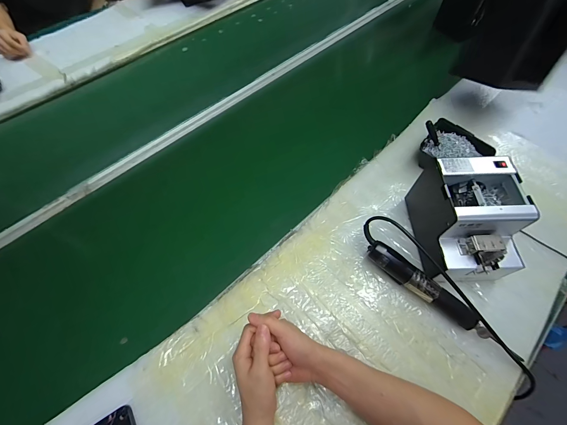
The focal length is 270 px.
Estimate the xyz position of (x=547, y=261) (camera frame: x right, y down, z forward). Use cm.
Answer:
(50.3, 9.3, 52.3)

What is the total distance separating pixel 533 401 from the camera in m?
1.056

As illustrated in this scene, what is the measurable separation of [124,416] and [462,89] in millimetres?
1047

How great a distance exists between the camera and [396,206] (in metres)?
0.589

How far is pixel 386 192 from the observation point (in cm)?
61.0

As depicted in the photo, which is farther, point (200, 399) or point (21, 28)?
point (21, 28)

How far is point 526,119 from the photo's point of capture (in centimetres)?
75.0

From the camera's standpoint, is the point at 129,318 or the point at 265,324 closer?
the point at 265,324

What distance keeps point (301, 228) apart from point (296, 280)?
11.1cm

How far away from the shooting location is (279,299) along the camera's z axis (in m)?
0.496

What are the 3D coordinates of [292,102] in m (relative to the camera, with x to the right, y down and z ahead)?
(0.023, -0.288, 0.719)

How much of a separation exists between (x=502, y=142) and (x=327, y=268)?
57.4cm

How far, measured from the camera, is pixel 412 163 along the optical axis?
63.8 cm

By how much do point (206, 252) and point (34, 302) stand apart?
1.242ft

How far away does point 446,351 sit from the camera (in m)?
0.450

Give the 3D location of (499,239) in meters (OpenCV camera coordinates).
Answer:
(0.350, 0.043, 0.446)

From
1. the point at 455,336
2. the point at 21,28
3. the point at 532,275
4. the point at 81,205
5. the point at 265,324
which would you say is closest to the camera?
the point at 265,324

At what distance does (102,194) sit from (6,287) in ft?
0.824

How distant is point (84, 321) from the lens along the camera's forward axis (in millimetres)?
605

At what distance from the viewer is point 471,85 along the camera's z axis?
76.4cm

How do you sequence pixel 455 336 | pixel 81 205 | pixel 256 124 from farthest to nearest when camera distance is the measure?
pixel 256 124 → pixel 81 205 → pixel 455 336

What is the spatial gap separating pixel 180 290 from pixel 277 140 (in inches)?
19.42

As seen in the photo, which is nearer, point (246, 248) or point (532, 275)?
point (532, 275)
